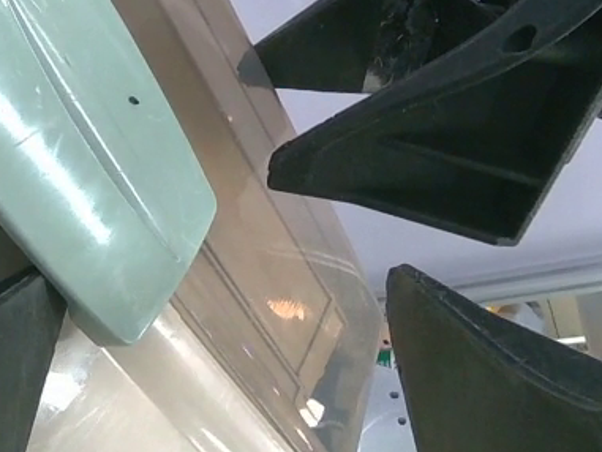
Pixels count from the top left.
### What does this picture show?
A close-up, tilted view of black gripper parts near a shiny, see-through plastic surface with a pale green plastic piece on it.

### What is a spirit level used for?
It is used to check whether a surface is perfectly horizontal or vertical.

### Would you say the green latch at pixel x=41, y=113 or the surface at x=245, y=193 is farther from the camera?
The surface at x=245, y=193

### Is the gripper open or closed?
The gripper looks open.

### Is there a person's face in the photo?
No, there is no face in the photo.

